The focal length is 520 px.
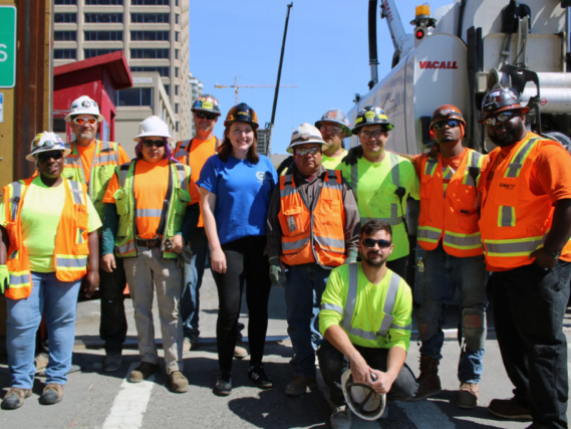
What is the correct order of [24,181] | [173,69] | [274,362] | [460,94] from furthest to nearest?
[173,69], [460,94], [274,362], [24,181]

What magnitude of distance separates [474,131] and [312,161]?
2.70m

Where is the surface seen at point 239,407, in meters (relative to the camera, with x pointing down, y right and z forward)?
(1.28, -0.31, 3.44)

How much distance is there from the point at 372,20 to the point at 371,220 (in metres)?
8.79

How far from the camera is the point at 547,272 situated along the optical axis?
9.85 ft

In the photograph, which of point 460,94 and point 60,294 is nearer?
point 60,294

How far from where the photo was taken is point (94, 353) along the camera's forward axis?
456cm

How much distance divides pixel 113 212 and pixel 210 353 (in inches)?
61.5

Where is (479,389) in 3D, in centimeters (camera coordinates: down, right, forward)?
(127, 141, 381)

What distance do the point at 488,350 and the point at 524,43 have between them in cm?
322

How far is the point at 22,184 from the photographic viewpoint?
3584mm

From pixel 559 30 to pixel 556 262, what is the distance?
3.88 meters

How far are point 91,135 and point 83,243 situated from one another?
105cm

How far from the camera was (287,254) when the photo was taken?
3.66 m

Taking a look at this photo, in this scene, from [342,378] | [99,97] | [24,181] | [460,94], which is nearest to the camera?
[342,378]

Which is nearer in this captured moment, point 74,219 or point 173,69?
point 74,219

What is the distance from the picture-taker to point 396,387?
3085mm

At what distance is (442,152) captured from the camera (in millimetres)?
3719

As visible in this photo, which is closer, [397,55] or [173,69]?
[397,55]

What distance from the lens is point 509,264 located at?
310cm

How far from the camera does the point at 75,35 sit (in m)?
74.4

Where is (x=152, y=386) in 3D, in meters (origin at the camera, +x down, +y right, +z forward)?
(1.26, -0.98, 3.78)

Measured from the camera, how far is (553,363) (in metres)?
2.95
